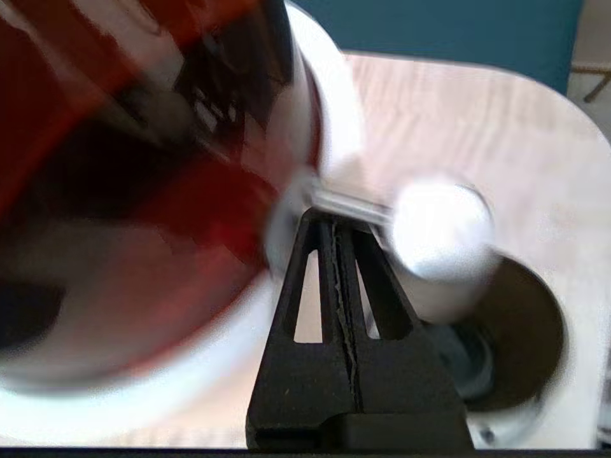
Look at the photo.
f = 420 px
**Question:** Tell me which of the surface at (574, 249) and the surface at (602, 58) sits nearer to the lens. Reply in plain English.
**Answer:** The surface at (574, 249) is closer to the camera.

**Question:** What depth does the camera see the surface at (489, 161) at? Reply in plain English.
**Answer:** Maybe 39.4 cm.

**Question:** The surface at (572, 204) or the surface at (520, 93), which one's closer? Reply in plain English.
**Answer:** The surface at (572, 204) is closest.

